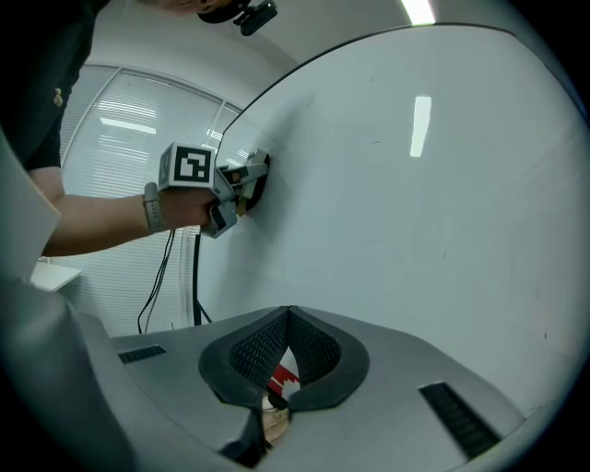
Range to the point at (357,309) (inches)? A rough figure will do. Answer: 6
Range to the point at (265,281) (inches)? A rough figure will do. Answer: 10
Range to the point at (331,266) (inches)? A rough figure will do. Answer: 7
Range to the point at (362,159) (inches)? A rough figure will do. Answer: 6
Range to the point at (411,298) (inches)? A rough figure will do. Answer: 4
